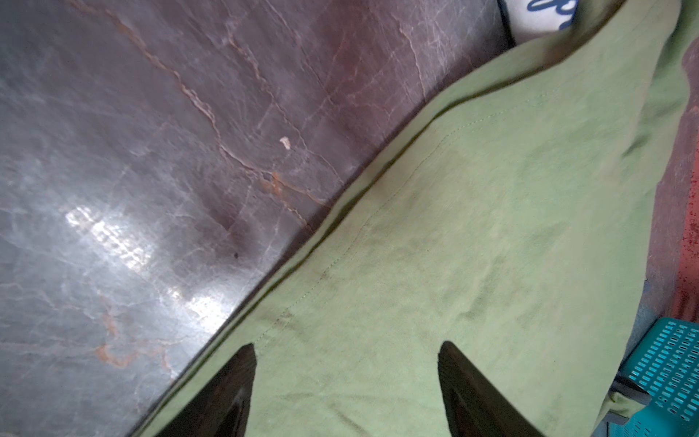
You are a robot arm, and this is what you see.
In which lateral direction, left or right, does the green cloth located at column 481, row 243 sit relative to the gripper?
right
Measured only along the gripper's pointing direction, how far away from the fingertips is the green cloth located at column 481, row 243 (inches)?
3.8 inches
